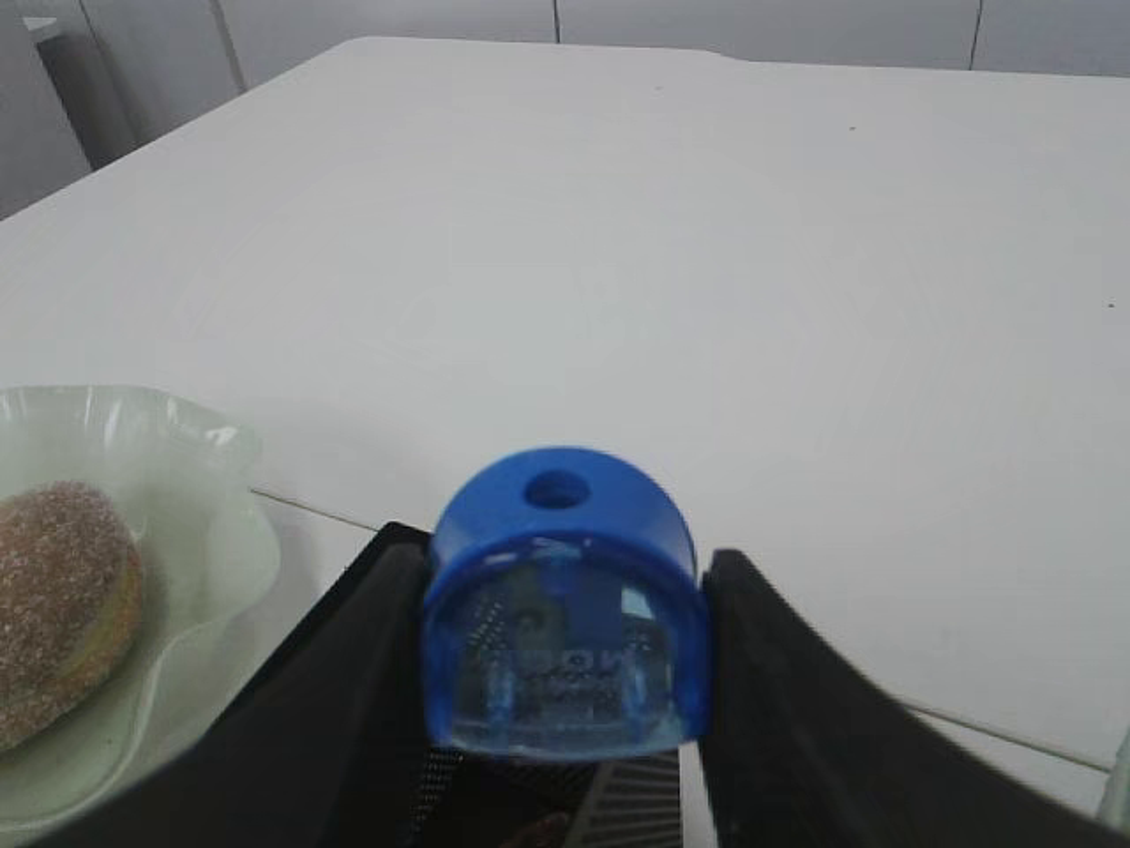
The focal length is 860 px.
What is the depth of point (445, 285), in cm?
51.4
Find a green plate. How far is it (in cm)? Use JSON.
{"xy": [196, 460], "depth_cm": 34.3}
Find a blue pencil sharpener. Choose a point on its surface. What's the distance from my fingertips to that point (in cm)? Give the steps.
Where the fingertips would meet: pixel (561, 573), depth ≈ 12.1 cm
Blue pencil sharpener: pixel (565, 603), depth ≈ 10.0 cm
Forward = object depth - fingertip depth = 10.0 - 12.1 = -2.1 cm
Right of the fingertips ≈ 0.1 cm
Down from the fingertips ≈ -0.1 cm
Straight-line distance = sqrt(forward^2 + right^2 + down^2) = sqrt((-2.1)^2 + 0.1^2 + (-0.1)^2) = 2.1 cm
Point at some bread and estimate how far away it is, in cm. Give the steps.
Location: (62, 603)
Edge pixels: (73, 483), (73, 707)
Size in pixels = 707 - 483 = 224 px
Actual size ≈ 7.7 cm
Distance = focal length * actual size / size in pixels = 860 * 7.7 / 224 = 29.6 cm
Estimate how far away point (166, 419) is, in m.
0.353
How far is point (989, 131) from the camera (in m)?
0.604
